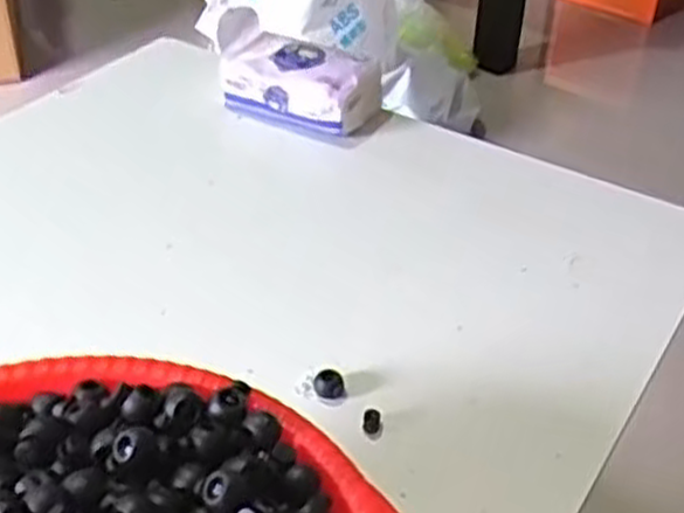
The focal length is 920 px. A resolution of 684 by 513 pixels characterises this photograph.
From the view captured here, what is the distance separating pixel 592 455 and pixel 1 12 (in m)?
1.544

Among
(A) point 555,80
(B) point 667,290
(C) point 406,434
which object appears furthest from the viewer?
(A) point 555,80

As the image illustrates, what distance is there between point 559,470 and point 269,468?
187mm

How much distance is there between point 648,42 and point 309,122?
1539mm

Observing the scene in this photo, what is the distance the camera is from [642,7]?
7.900ft

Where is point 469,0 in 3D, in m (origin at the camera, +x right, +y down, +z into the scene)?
(0.339, -0.680, 2.438)

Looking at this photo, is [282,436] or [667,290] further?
[667,290]

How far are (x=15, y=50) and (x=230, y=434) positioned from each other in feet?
5.214

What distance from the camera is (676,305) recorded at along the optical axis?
70.0 cm

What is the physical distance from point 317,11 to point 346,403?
106.7 centimetres

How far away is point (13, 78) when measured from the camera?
5.894 feet

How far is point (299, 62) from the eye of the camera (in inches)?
27.59

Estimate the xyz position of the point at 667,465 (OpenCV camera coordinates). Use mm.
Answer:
(505, 325, 1416)

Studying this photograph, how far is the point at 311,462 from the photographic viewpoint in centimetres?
34.4

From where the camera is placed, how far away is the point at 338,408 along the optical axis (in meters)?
0.478

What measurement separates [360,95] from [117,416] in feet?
1.286

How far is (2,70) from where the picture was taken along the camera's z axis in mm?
1783

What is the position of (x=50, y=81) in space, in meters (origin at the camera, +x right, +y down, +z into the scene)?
(-0.576, -0.347, 1.834)

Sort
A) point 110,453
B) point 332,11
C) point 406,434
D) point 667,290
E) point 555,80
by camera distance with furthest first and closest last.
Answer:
1. point 555,80
2. point 332,11
3. point 667,290
4. point 406,434
5. point 110,453

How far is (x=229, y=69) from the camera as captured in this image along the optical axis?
2.335 feet

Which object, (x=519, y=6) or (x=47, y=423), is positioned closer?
(x=47, y=423)

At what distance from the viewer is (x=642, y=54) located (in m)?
2.050

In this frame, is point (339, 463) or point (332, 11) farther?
point (332, 11)
